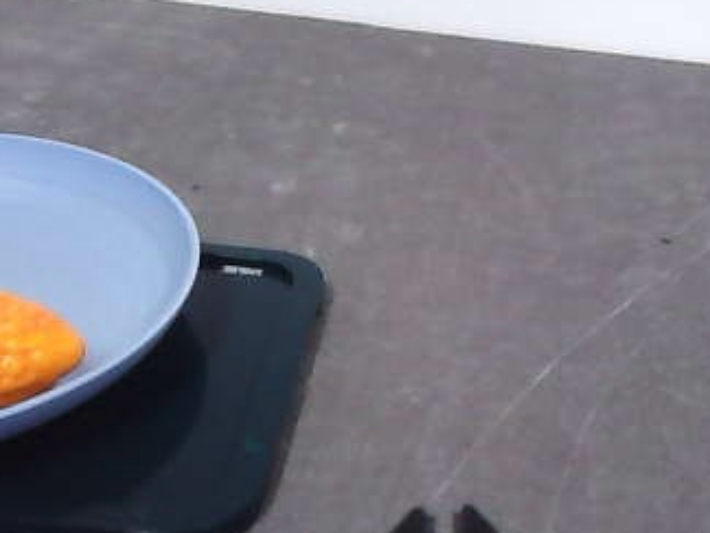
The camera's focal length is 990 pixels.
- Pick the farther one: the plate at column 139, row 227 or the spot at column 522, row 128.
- I'd go with the spot at column 522, row 128.
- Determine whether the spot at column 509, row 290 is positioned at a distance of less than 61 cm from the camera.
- yes
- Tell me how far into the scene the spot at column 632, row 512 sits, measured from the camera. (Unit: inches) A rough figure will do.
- Somewhere near 12 in.
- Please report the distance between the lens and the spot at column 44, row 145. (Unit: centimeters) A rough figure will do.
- I'd say 43 cm.
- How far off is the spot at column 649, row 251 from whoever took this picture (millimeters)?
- It's roughly 453 mm from the lens.
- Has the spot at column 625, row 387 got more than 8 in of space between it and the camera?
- yes
